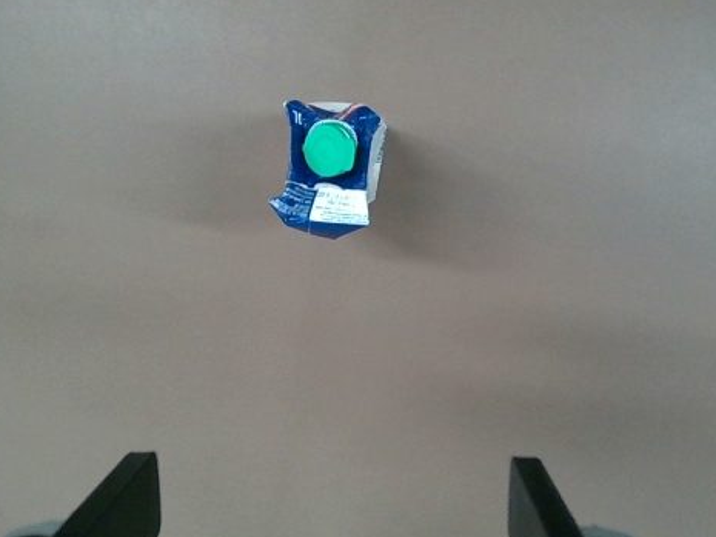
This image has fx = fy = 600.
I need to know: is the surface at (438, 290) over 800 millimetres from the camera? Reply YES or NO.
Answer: NO
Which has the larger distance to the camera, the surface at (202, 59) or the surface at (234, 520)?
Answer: the surface at (234, 520)
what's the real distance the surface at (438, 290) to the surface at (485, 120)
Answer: 163 millimetres
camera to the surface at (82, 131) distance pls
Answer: 552 millimetres
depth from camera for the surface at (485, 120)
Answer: 532 millimetres
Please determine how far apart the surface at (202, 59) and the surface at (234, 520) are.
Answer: 463 millimetres
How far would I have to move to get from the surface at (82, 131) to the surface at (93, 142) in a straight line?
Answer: 13 millimetres
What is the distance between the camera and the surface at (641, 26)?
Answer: 508 millimetres
